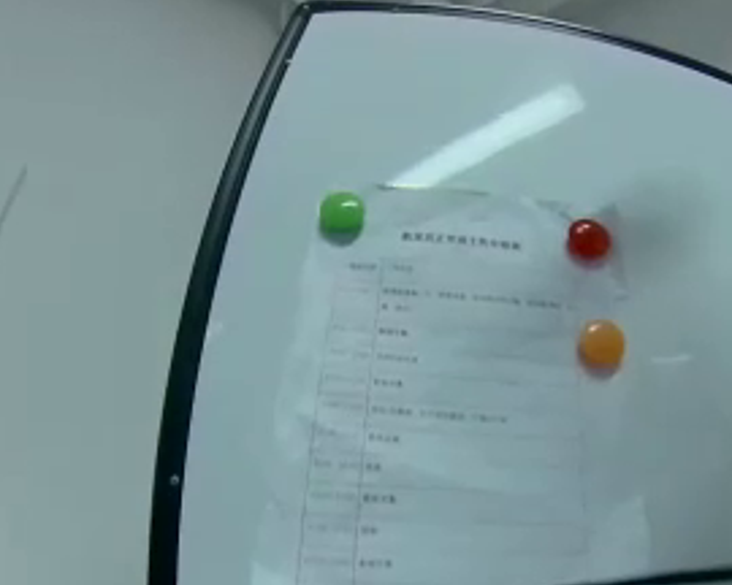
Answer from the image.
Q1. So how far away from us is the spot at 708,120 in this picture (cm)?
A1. 31.9 cm

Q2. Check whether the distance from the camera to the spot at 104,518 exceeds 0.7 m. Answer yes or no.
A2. No

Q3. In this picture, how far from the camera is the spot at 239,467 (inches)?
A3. 8.5 in

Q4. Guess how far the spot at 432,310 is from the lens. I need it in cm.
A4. 24.6 cm

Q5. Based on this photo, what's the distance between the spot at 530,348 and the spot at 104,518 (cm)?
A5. 60.1 cm

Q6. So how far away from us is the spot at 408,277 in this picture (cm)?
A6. 25.8 cm

